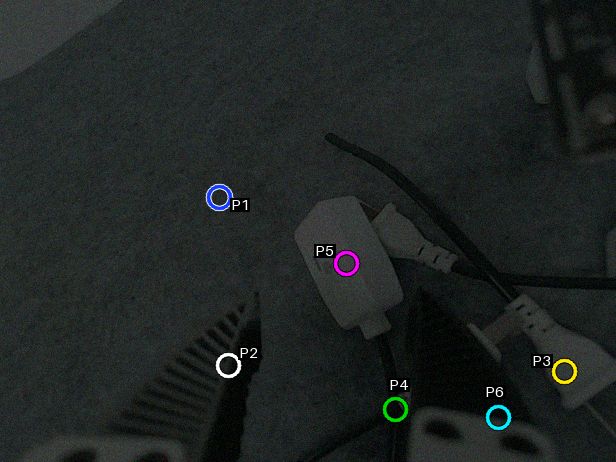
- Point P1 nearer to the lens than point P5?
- no
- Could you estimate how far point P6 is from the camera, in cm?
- approximately 7.7 cm
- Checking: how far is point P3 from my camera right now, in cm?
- approximately 14.6 cm
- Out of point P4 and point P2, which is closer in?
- point P2
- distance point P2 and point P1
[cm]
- approximately 15.9 cm
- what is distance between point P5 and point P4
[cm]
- approximately 5.8 cm
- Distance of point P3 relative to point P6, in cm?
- approximately 8.8 cm
